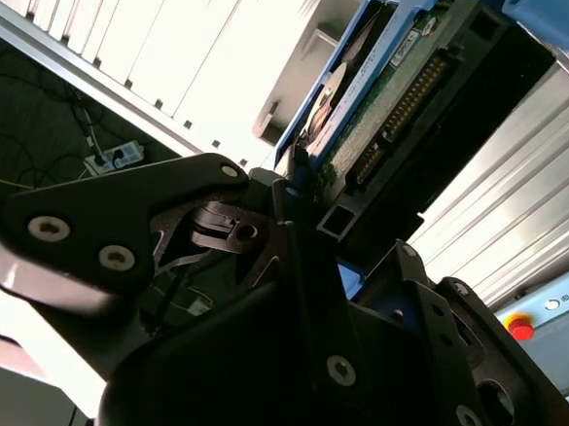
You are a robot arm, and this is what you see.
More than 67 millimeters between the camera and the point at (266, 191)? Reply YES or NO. YES.
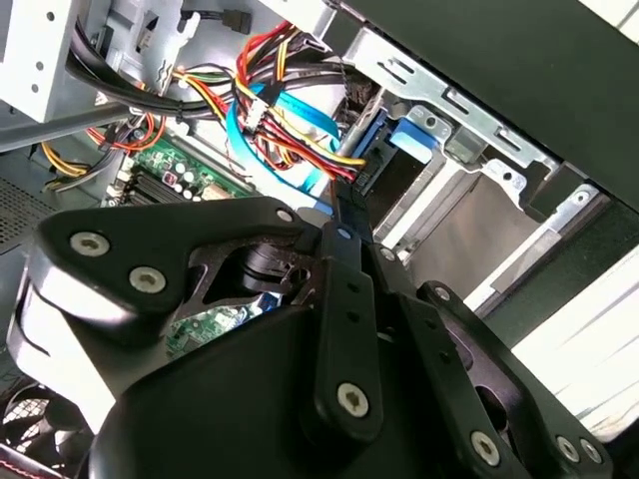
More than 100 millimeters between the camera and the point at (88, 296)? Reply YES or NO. NO.
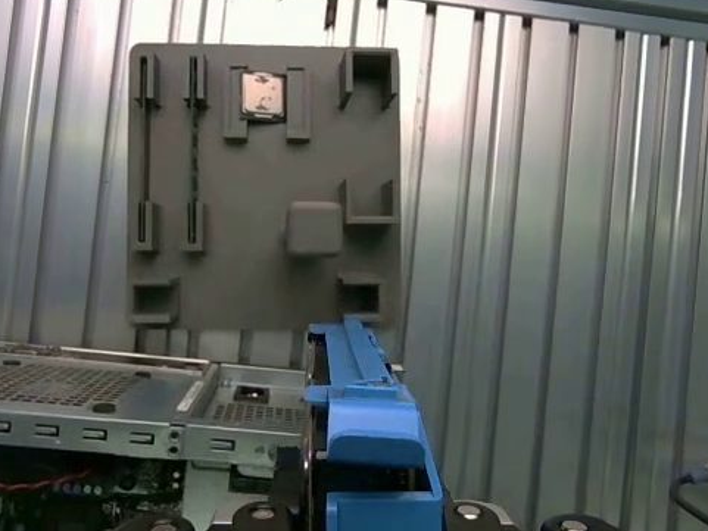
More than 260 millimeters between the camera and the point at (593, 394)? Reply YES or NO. YES.
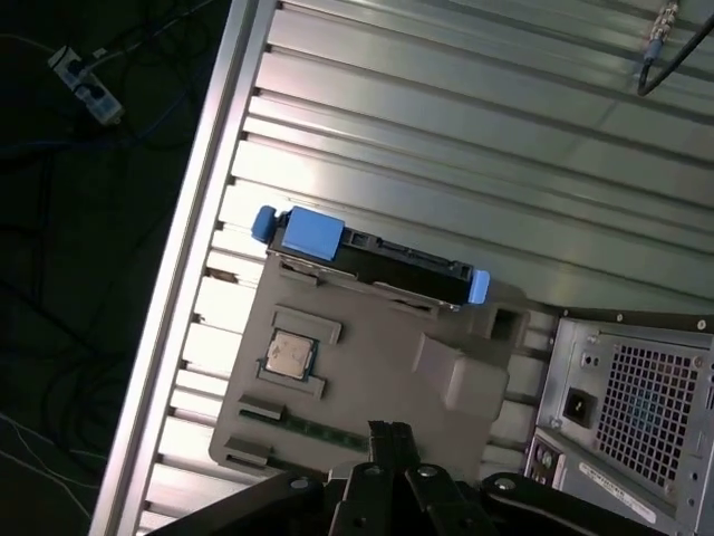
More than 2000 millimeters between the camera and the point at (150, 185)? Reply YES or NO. NO.
